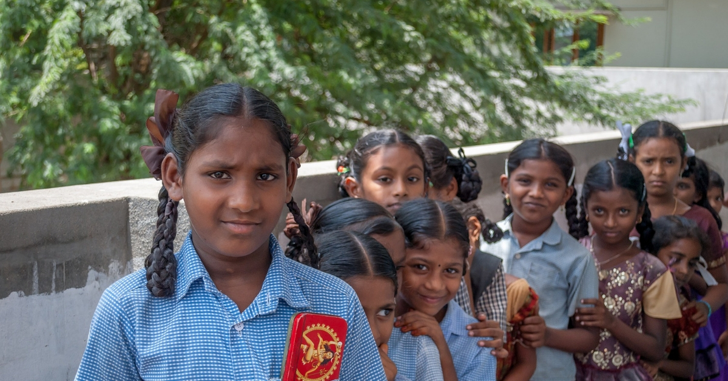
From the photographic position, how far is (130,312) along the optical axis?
130 centimetres

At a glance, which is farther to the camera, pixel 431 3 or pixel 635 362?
pixel 431 3

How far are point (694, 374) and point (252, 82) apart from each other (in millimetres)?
3713

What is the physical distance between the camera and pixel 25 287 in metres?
2.03

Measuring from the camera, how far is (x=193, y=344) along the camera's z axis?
1.31m

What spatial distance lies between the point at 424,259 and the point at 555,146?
114cm

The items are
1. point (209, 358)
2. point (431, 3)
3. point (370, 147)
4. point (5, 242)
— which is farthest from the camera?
point (431, 3)

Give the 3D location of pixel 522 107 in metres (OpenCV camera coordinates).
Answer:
(1.65, -0.86, 7.25)

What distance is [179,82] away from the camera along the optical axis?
5355mm

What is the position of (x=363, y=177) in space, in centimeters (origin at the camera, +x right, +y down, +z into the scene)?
(0, -5, 288)

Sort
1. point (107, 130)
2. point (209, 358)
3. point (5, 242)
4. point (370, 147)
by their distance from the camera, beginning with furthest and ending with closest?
point (107, 130), point (370, 147), point (5, 242), point (209, 358)

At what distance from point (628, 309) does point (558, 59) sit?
8.82 meters

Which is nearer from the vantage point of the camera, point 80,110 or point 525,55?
point 80,110

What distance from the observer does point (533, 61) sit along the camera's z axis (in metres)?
7.15

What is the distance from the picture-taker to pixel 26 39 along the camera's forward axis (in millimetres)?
5363

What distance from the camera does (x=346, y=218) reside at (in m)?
2.25

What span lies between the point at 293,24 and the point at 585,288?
4.17 metres

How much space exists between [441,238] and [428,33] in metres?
4.68

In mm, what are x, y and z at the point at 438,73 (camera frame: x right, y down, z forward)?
(768, -1197, 7125)

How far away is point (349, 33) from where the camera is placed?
6.84m

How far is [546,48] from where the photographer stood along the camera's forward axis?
1619 centimetres

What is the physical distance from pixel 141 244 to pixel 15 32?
4.11 meters
